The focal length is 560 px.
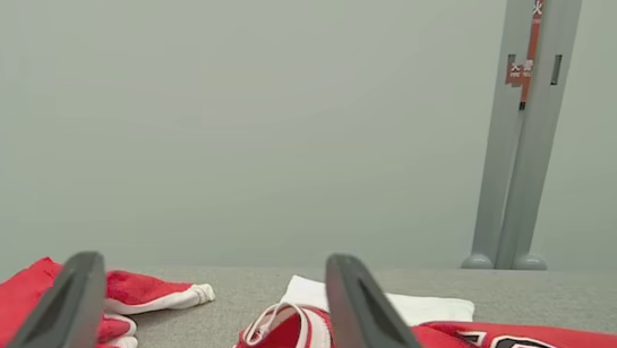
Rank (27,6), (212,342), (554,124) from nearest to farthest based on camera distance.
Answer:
(212,342)
(27,6)
(554,124)

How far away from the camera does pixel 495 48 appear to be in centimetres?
72.2

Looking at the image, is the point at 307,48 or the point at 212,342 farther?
the point at 307,48

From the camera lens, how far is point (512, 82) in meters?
0.74

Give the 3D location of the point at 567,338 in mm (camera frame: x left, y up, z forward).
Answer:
(-139, -90, 320)

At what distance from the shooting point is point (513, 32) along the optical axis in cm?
71.8

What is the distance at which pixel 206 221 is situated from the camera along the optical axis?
0.78 meters

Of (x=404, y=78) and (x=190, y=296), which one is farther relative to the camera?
(x=404, y=78)

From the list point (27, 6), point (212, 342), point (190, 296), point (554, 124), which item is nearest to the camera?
point (212, 342)

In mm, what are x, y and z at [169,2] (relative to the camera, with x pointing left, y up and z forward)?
(171, 210, 689)

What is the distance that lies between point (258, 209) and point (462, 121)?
0.913 feet

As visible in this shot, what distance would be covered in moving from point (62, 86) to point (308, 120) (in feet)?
1.08

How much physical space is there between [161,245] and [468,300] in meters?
0.48

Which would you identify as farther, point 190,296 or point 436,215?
point 436,215

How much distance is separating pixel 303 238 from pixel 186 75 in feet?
0.90

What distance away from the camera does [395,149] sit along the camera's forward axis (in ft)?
2.47

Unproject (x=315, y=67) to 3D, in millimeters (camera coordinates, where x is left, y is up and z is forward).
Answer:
(-6, 129, 719)

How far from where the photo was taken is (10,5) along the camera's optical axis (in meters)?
0.68

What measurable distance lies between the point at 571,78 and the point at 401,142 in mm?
202

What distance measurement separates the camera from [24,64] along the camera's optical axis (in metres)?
0.70

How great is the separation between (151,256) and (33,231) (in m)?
0.18

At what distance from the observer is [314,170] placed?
758 mm

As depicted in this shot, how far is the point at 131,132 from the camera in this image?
2.407 feet
